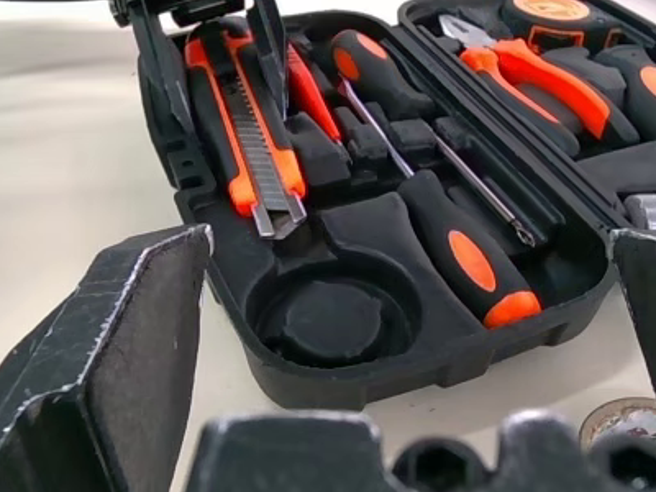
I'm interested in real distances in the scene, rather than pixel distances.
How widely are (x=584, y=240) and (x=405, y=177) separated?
0.079 meters

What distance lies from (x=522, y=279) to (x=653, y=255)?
5.42 inches

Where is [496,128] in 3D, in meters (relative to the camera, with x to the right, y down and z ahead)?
(0.075, -0.053, 0.284)

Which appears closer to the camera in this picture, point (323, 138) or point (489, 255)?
point (489, 255)

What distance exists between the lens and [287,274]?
23.1cm

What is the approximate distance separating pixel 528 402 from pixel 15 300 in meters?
0.191

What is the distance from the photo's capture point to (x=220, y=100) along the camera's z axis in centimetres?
28.2

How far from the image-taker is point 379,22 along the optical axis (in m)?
0.367

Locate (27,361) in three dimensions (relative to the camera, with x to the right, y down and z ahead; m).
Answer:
(-0.029, 0.011, 0.065)

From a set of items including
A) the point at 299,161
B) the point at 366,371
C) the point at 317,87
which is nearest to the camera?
the point at 366,371

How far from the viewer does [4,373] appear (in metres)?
0.064

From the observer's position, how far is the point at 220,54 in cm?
30.1

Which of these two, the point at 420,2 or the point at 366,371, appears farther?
the point at 420,2

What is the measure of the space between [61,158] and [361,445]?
29.8cm

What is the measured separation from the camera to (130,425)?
69 millimetres

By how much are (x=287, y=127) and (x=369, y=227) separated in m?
0.081

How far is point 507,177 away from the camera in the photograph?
270mm

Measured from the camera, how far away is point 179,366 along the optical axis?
0.284ft

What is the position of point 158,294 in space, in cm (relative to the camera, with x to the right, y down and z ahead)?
(-2.0, 0.6, 8.0)

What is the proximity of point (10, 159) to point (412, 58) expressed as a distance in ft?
0.670

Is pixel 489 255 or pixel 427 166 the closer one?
pixel 489 255

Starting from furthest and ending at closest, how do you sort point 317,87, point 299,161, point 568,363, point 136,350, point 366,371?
point 317,87 > point 299,161 > point 568,363 > point 366,371 > point 136,350

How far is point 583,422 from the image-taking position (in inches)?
8.17
